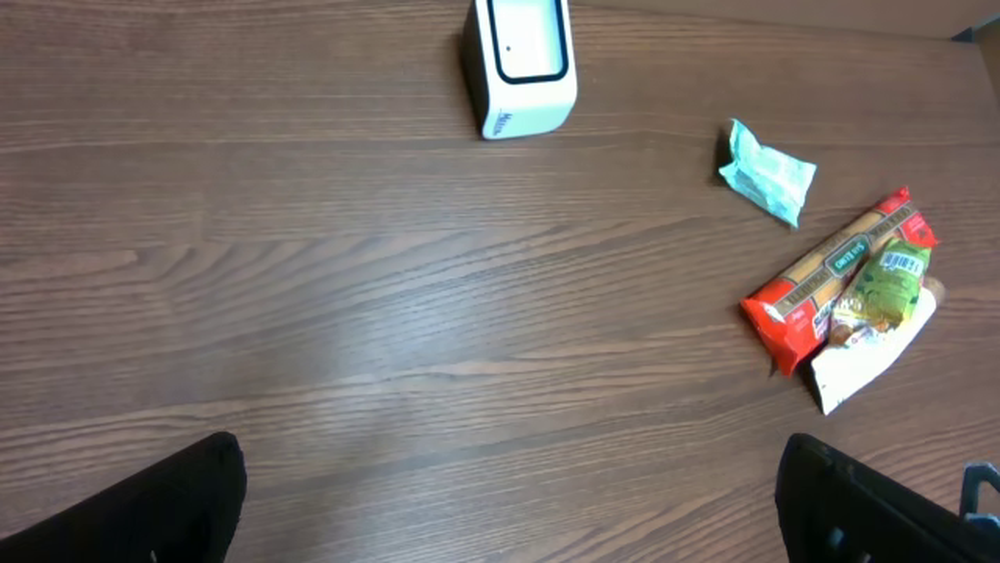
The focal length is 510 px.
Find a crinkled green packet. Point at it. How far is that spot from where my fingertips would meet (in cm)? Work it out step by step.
Where the fingertips would meet: at (497, 462), depth: about 9.5 cm
Crinkled green packet: at (766, 174), depth: about 56.9 cm
Forward = object depth - fingertip depth = 56.9 - 9.5 = 47.4 cm
Right of the fingertips: about 29.8 cm
Down from the fingertips: about -15.6 cm
Total distance = sqrt(forward^2 + right^2 + down^2) = sqrt(47.4^2 + 29.8^2 + (-15.6)^2) = 58.1 cm
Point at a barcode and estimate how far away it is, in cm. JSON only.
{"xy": [894, 260], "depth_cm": 53.9}
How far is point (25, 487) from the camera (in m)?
0.344
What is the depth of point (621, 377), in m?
0.493
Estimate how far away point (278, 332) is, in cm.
41.0
